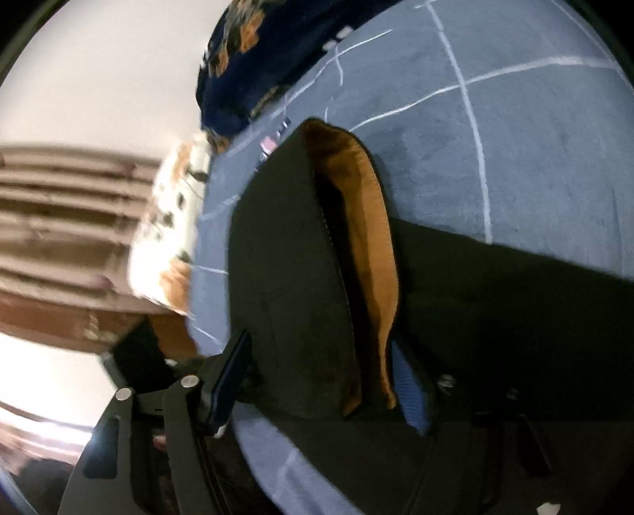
Of the point at (x=461, y=224) and the point at (x=165, y=338), is the latter farther from the camera?
Yes.
How far does the camera sit from the point at (x=343, y=93)?
Looking through the camera, the point at (x=343, y=93) is about 7.3in away.
In three-dimensional space, how far apart are the point at (x=461, y=224) and the point at (x=488, y=137)?
Between the point at (x=461, y=224) and the point at (x=488, y=137), the distance is 2.0in.
Tell me by how much the point at (x=327, y=94) is farther from the camera than the point at (x=488, y=137).
In this image, the point at (x=327, y=94) is behind the point at (x=488, y=137) by roughly 4.7in.
which is deeper the point at (x=512, y=263) or the point at (x=190, y=121)
Of the point at (x=512, y=263) and the point at (x=190, y=121), the one sitting further away is the point at (x=190, y=121).
